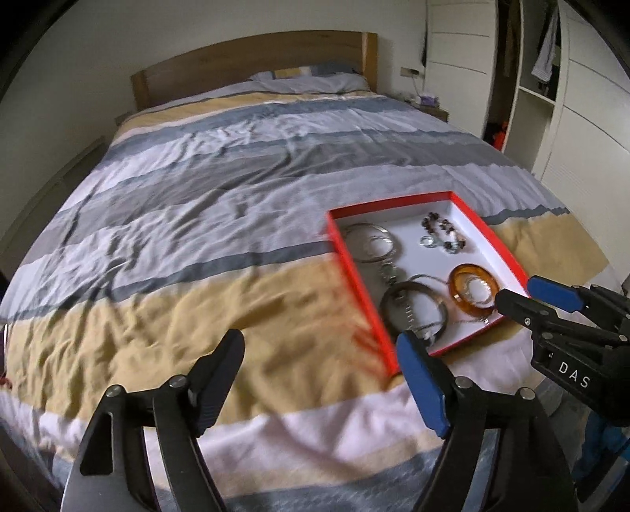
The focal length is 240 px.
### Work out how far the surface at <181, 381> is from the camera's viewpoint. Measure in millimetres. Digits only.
67

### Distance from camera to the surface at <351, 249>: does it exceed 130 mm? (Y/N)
Y.

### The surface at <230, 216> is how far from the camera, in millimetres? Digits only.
349

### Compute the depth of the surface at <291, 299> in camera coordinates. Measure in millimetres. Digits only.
240

